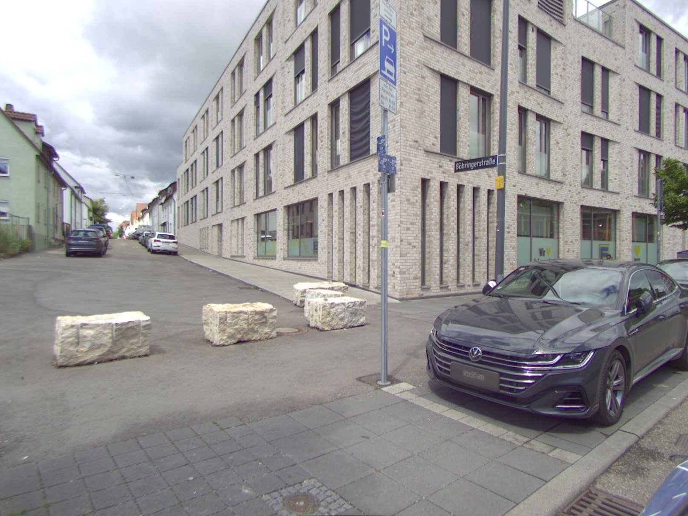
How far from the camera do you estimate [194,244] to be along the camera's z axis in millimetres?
42378

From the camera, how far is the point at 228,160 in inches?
1187

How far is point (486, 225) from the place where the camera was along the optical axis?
14933mm

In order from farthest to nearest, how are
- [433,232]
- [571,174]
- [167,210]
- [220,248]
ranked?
[167,210], [220,248], [571,174], [433,232]

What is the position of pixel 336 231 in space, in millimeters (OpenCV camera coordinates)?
(-302, -955, 15912)

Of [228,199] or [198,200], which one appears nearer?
[228,199]

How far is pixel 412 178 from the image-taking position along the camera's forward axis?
12.6 m

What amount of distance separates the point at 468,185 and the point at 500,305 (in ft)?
34.9

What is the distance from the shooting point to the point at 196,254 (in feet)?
98.9

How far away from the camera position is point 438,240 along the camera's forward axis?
1335 cm

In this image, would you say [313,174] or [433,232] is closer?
[433,232]

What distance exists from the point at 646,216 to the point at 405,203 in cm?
1948

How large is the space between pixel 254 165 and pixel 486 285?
21285 mm

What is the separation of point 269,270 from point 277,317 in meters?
10.9

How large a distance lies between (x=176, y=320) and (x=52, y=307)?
8.68 feet

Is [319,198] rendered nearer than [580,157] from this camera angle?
Yes

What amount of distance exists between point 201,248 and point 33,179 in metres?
13.5

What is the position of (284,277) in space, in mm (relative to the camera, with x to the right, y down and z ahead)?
(-2183, 713, 15691)

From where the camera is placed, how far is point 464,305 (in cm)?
474

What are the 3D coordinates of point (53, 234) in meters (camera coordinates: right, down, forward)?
(-23.08, -1.74, 34.00)

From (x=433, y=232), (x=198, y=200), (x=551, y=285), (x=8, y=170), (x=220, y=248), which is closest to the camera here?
(x=551, y=285)

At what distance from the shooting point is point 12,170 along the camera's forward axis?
26.4 meters

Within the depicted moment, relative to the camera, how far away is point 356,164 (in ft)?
47.8
